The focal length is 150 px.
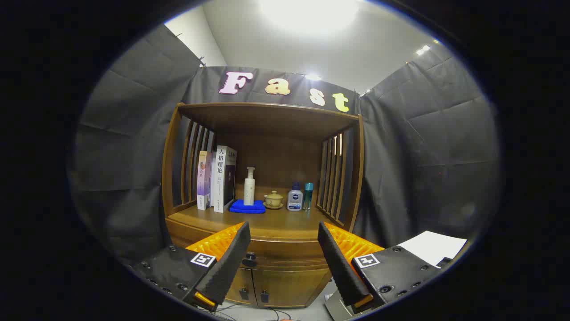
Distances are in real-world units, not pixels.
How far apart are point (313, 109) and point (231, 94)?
0.974m

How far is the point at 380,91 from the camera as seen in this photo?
1.010m

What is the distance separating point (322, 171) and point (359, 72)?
4.595 feet

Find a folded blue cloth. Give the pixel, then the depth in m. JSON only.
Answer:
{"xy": [243, 208], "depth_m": 0.482}

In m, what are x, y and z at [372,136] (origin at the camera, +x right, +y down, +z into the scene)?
(0.729, -0.300, 1.089)

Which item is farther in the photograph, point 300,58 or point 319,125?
point 300,58

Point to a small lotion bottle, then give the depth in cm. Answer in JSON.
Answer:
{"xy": [295, 197], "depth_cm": 56.5}

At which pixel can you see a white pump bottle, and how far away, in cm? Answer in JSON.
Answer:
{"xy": [250, 186], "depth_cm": 54.7}

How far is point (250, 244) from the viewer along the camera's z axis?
11.89 inches

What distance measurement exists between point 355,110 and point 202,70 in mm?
1552

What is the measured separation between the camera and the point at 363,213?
1.000 meters

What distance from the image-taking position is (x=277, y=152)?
66.1 cm

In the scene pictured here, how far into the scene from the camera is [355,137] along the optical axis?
1.179ft

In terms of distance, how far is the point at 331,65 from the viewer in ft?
3.658

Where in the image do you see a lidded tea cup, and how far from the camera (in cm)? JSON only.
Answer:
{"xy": [273, 199], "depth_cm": 55.7}

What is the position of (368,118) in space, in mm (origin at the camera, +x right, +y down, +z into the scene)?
(760, -520, 1174)

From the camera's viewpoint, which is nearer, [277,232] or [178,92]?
[277,232]

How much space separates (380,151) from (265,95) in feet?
3.509

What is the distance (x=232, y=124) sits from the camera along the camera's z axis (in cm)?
48.1

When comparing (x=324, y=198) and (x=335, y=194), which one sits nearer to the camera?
(x=335, y=194)

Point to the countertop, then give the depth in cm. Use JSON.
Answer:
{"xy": [276, 222], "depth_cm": 43.0}

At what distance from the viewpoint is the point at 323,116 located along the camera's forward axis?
1.203ft

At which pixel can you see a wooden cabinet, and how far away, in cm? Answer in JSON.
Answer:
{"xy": [266, 272], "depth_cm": 29.6}
